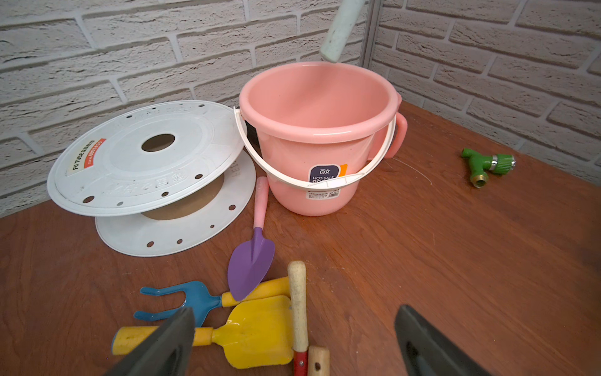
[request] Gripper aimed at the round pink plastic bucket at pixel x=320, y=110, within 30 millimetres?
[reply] no
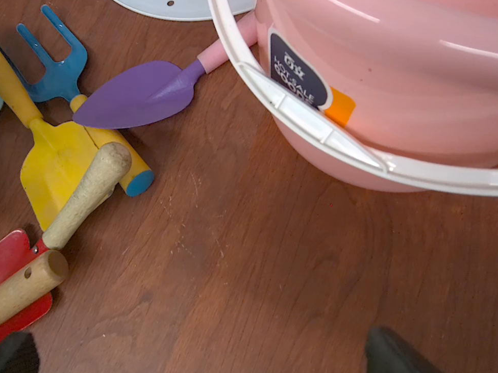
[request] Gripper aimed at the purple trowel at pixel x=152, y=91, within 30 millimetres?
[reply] no
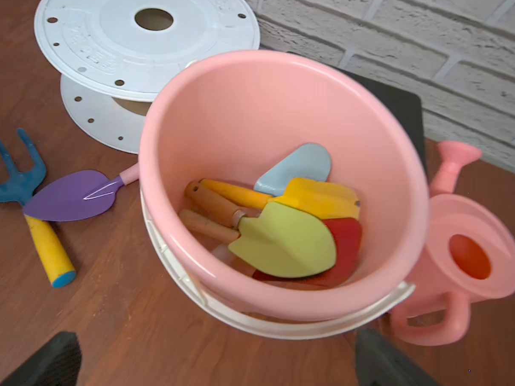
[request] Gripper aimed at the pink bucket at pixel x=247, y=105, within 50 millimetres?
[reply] yes
